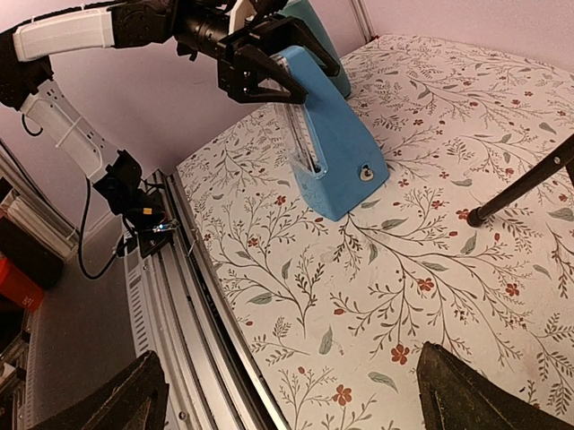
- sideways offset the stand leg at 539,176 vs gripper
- Roughly 0.18 m right for the stand leg at 539,176.
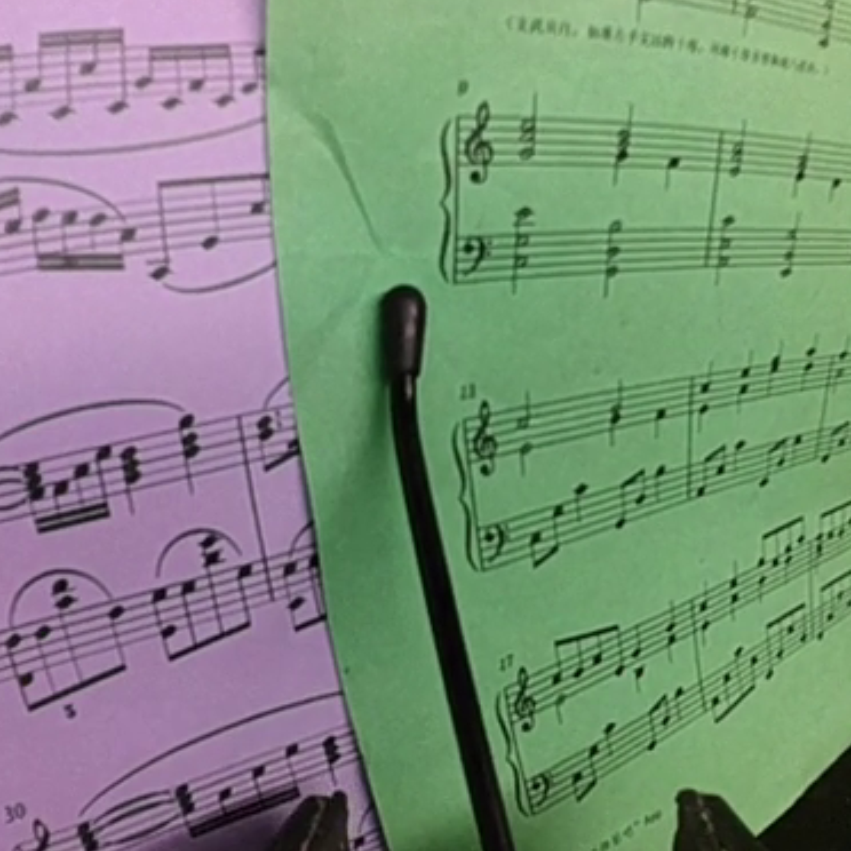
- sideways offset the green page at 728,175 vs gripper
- Roughly 0.04 m right for the green page at 728,175.
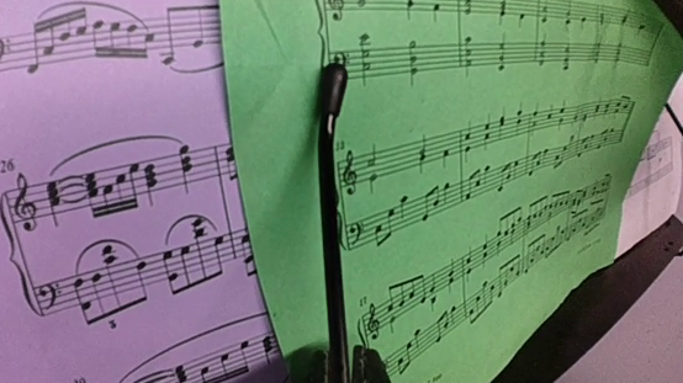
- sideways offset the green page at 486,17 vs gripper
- Roughly 0.04 m right for the green page at 486,17.
